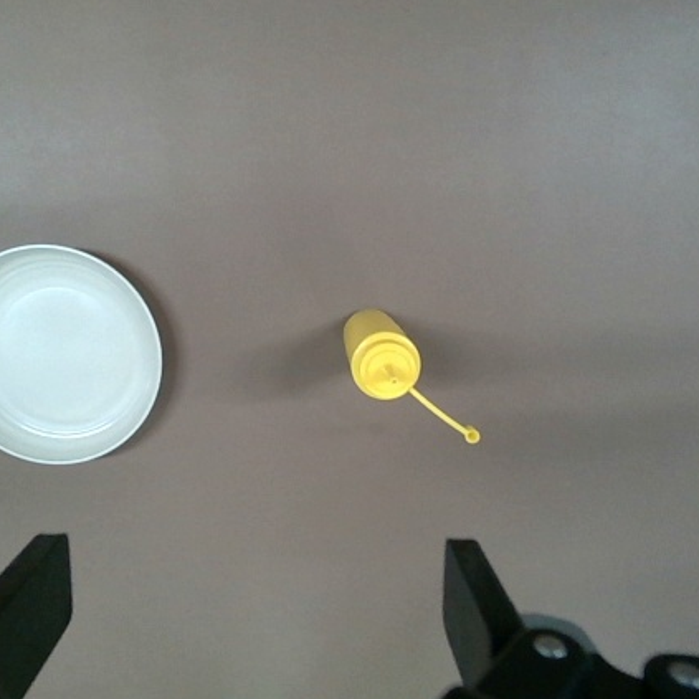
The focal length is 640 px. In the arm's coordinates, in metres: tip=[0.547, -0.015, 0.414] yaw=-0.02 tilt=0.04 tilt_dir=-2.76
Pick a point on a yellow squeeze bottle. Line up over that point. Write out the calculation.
Yellow squeeze bottle: at (384, 354)
Going straight down, the gripper lands at: (303, 326)
Offset right in the picture ≈ 0.058 m
Offset up in the picture ≈ -0.001 m
Picture right, in the arm's axes = (cos(yaw), sin(yaw)) = (cos(-0.02), sin(-0.02)) = (1.000, -0.020)
Picture up, in the arm's axes = (-sin(yaw), cos(yaw)) = (0.020, 1.000)
Move = offset right × picture right + offset up × picture up = 0.058 × (1.000, -0.020) + (-0.001) × (0.020, 1.000) = (0.058, -0.002) m
Goal = tip + move = (0.547, -0.015) + (0.058, -0.002) = (0.605, -0.017) m
Length of the move = √(0.058² + (-0.002)²) = 0.058 m
Lined up before the move (within 0.02 m)? 0.058 ≥ 0.02, so no
